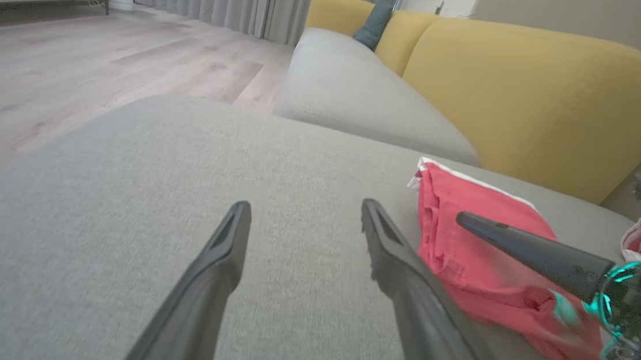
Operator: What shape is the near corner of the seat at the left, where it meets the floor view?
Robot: Rounded, like a smooth curve.
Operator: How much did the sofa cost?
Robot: I can't tell the sofa's price from a photo.
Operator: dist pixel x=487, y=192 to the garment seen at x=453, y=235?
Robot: Somewhere around 88mm.
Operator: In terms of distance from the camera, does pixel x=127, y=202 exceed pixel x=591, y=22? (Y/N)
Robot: N
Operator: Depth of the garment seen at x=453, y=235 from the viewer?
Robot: Somewhere near 240mm.
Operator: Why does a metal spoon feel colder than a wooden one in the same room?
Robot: Metal conducts heat away from your hand faster than wood does.
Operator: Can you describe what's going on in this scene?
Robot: Two dark gripper fingers reach over a grey sofa seat with yellow backrests. A folded red cloth with white edging lies on the right, with another dark, pointed gripper-like tool over it. Behind the sofa seat are a pale wood-look floor and grey curtains.
